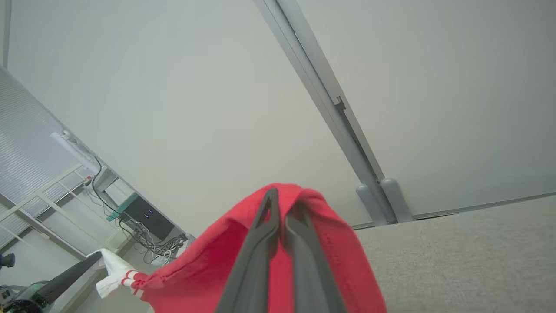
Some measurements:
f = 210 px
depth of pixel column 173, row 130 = 73.5 cm
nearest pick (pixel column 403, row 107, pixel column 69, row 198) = pixel column 403, row 107
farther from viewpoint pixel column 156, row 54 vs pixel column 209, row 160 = pixel column 209, row 160
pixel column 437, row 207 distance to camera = 58.4 cm
